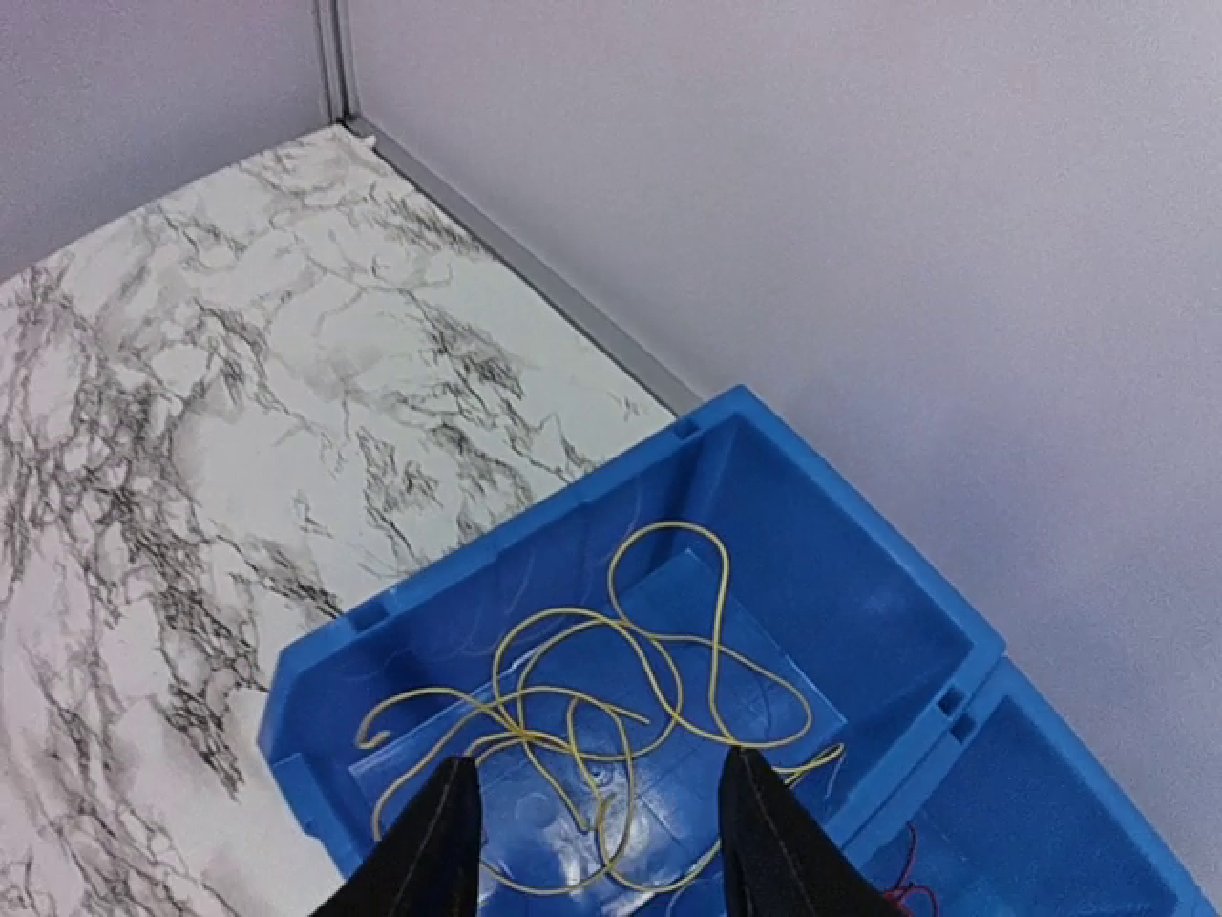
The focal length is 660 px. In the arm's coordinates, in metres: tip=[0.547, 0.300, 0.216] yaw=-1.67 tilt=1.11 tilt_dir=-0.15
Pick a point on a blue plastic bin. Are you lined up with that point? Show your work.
Blue plastic bin: pixel (837, 606)
Going straight down, the gripper lands at: (554, 852)
Offset right in the picture ≈ 0.115 m
Offset up in the picture ≈ 0.092 m
Picture right, in the arm's axes = (cos(yaw), sin(yaw)) = (cos(-1.67), sin(-1.67)) = (-0.099, -0.995)
Picture up, in the arm's axes = (-sin(yaw), cos(yaw)) = (0.995, -0.099)
Move = offset right * picture right + offset up * picture up = 0.115 * (-0.099, -0.995) + 0.092 * (0.995, -0.099) = (0.080, -0.124) m
Goal = tip + move = (0.547, 0.300) + (0.080, -0.124) = (0.627, 0.176) m
Distance to move = sqrt(0.080^2 + (-0.124)^2) = 0.148 m
Lined up (within 0.02 m)? 0.148 >= 0.02, so no
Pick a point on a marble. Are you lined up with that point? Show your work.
Marble: pixel (277, 386)
Going straight down, the gripper lands at: (554, 852)
Offset right in the picture ≈ -0.187 m
Offset up in the picture ≈ 0.259 m
Picture right, in the arm's axes = (cos(yaw), sin(yaw)) = (cos(-1.67), sin(-1.67)) = (-0.099, -0.995)
Picture up, in the arm's axes = (-sin(yaw), cos(yaw)) = (0.995, -0.099)
Move = offset right * picture right + offset up * picture up = -0.187 * (-0.099, -0.995) + 0.259 * (0.995, -0.099) = (0.276, 0.160) m
Goal = tip + move = (0.547, 0.300) + (0.276, 0.160) = (0.823, 0.460) m
Distance to move = sqrt(0.276^2 + 0.160^2) = 0.319 m
Lined up (within 0.02 m)? 0.319 >= 0.02, so no
